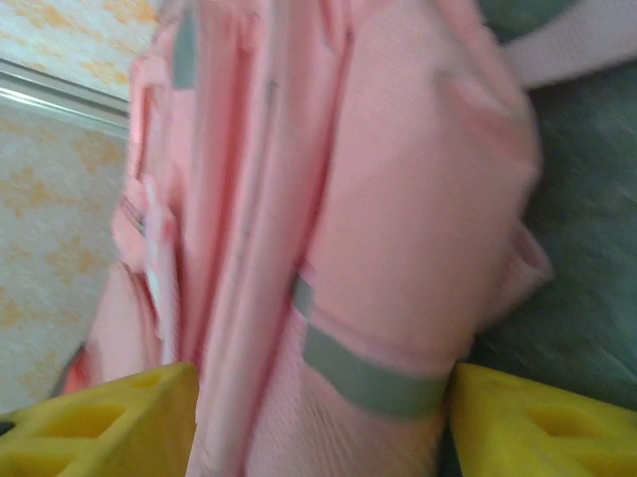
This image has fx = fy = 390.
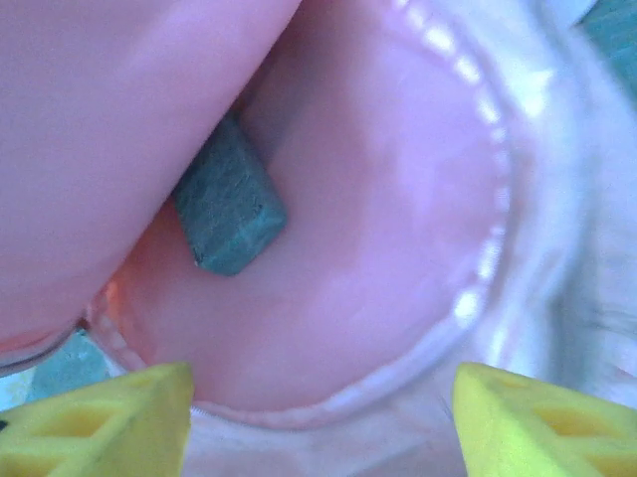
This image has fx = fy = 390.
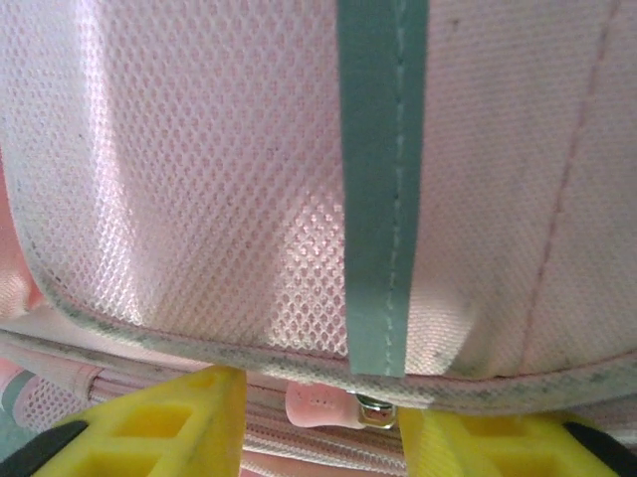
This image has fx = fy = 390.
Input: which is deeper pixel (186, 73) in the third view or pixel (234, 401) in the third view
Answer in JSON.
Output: {"estimate": "pixel (234, 401) in the third view"}
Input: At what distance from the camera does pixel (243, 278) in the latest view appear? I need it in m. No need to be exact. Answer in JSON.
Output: {"estimate_m": 0.07}
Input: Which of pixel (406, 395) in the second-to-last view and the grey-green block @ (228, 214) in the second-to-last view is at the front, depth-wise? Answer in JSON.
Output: {"estimate": "pixel (406, 395) in the second-to-last view"}
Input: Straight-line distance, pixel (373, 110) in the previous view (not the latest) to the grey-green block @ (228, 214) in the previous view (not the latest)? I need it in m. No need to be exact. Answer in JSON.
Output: {"estimate_m": 0.11}
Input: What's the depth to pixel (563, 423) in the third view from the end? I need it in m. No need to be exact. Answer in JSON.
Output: {"estimate_m": 0.07}
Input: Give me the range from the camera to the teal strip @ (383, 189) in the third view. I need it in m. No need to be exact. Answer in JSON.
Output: {"estimate_m": 0.06}
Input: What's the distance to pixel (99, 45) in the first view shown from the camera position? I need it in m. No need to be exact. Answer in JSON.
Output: {"estimate_m": 0.37}
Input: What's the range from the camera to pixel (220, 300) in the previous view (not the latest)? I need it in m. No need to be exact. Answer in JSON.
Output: {"estimate_m": 0.26}
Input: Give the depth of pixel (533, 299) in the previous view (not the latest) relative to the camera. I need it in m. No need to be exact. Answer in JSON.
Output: {"estimate_m": 0.16}
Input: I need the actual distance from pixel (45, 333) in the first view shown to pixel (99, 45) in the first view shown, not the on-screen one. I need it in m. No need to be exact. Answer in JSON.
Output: {"estimate_m": 0.33}
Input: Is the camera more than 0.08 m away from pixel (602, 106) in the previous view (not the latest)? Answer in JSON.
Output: {"estimate": true}
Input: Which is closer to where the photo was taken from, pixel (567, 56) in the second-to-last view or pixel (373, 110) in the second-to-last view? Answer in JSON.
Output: {"estimate": "pixel (567, 56) in the second-to-last view"}
